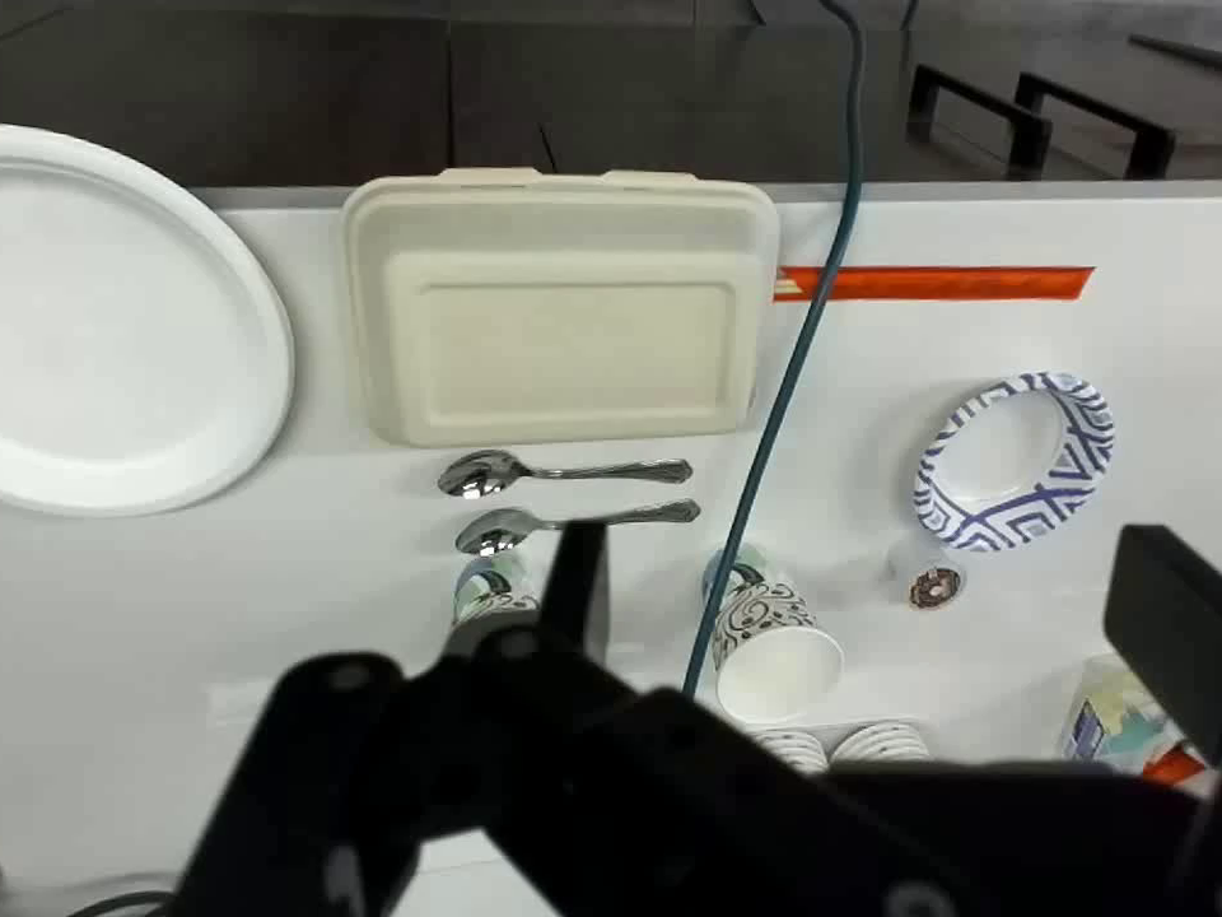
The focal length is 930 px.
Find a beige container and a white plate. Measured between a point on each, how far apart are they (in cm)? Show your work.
Beige container: pixel (567, 312), depth ≈ 47.4 cm
White plate: pixel (71, 326), depth ≈ 49.7 cm
Gap across the image ≈ 26.6 cm
Depth gap = 49.7 − 47.4 = 2.3 cm
Distance = √(gap across the image² + depth gap²) = √(26.6² + 2.3²) = 26.7 cm
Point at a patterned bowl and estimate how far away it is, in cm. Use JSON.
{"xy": [1011, 460], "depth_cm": 68.4}
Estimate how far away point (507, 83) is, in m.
0.83
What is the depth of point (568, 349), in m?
0.49
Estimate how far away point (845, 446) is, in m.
0.65
